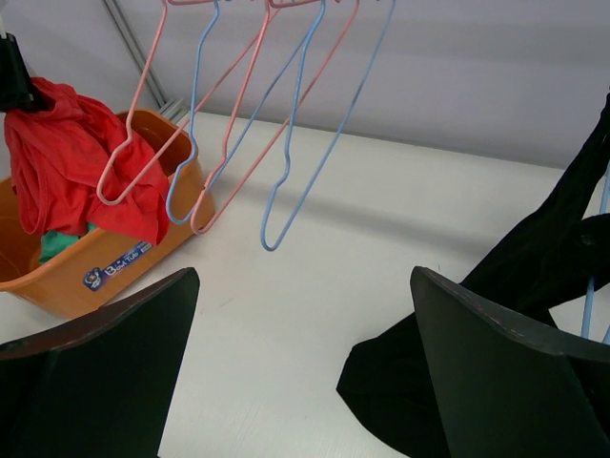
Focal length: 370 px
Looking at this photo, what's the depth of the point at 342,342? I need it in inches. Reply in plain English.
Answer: The range from the camera to the point at 342,342 is 22.0 in.
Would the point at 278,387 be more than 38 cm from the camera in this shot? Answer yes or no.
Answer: Yes
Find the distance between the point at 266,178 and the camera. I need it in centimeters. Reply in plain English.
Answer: Along the camera's viewing axis, the point at 266,178 is 80.8 cm out.
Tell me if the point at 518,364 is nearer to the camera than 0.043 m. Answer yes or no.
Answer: No
